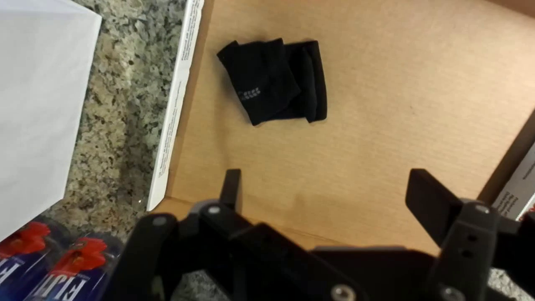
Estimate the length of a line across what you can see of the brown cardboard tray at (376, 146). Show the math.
Real size ≈ 38.4 cm
Edge pixels: (182, 113), (519, 130)
Size in the image = √((519 − 182)² + (130 − 113)²) = 337 px
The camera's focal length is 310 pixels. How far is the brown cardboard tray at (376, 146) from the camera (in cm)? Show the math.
Depth = focal length × real size ÷ size in the image = 310 × 38.4 ÷ 337 = 35.3 cm
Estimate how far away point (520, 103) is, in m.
0.339
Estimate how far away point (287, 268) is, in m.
0.079
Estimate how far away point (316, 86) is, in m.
0.315
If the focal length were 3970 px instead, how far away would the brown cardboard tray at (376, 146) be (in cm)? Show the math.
Depth = focal length × real size ÷ size in the image = 3970 × 38.4 ÷ 337 = 452.4 cm
